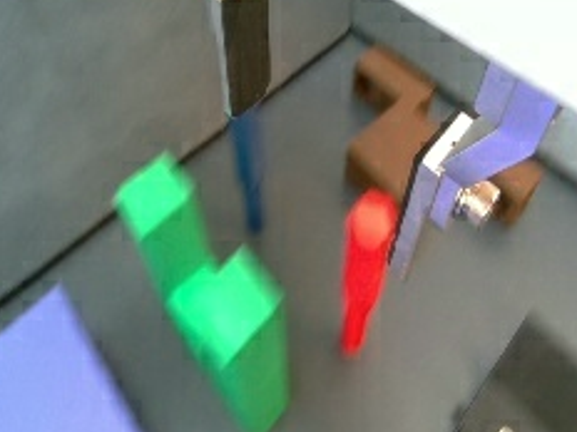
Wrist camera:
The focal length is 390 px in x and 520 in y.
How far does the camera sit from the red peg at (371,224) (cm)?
roughly 19.4 cm

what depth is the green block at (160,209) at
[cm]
roughly 20.1 cm

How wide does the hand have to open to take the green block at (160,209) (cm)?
roughly 3.6 cm

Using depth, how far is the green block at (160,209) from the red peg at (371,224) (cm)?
roughly 10.8 cm

